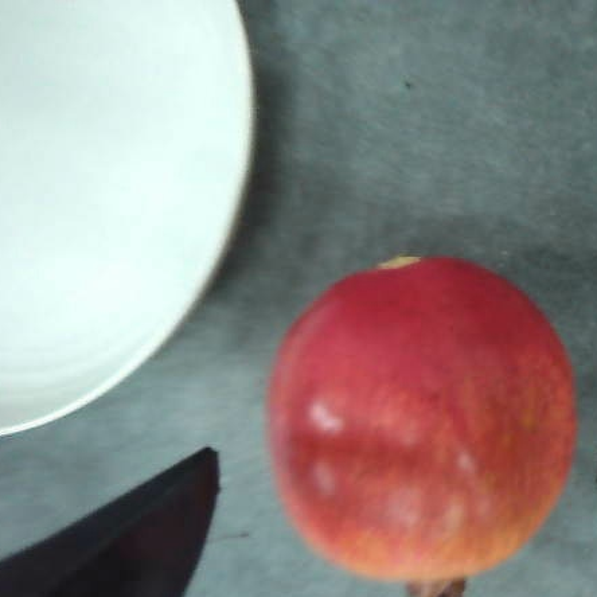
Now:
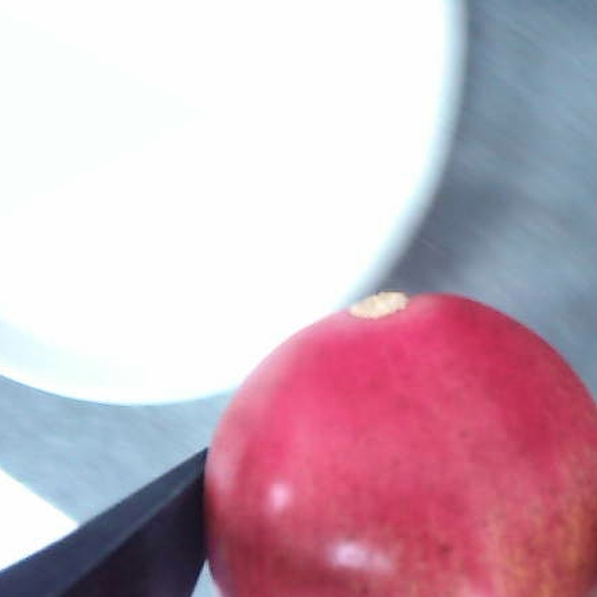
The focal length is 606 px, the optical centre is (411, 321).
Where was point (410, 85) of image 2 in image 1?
[203, 100]
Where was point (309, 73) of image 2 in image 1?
[126, 118]
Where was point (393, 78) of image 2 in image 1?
[189, 100]
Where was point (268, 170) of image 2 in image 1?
[112, 206]
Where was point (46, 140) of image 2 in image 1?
out of view
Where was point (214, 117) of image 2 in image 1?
[62, 178]
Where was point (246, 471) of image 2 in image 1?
moved
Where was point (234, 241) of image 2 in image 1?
[98, 274]
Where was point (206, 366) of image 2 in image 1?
[86, 383]
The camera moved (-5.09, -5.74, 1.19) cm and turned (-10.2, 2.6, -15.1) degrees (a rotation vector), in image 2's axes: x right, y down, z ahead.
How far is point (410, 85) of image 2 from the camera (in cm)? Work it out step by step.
Same point in image 1: (203, 100)
Lens distortion: small
Corrected for the turn = (203, 100) rotated by (10.2, -2.6, 15.1) degrees = (238, -94)
Parallax in y = -94 - 85 = -179 px
Pixels from centre = -94 - 321 = -415 px
Depth = (focal length × move down - pixels from centre × move ahead) / parallax = (606 × (-5.74) - (-415) × 1.19) / (-179) = (-3478.44 - (-493.85)) / (-179) = -2984.59 / (-179) = 16.7 cm
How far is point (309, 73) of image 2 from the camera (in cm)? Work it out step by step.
Same point in image 1: (126, 118)
Lens distortion: small
Corrected for the turn = (126, 118) rotated by (10.2, -2.6, 15.1) degrees = (149, -98)
Parallax in y = -98 - 73 = -171 px
Pixels from centre = -98 - 321 = -419 px
Depth = (focal length × move down - pixels from centre × move ahead) / parallax = (606 × (-5.74) - (-419) × 1.19) / (-171) = (-3478.44 - (-498.61)) / (-171) = -2979.83 / (-171) = 17.4 cm
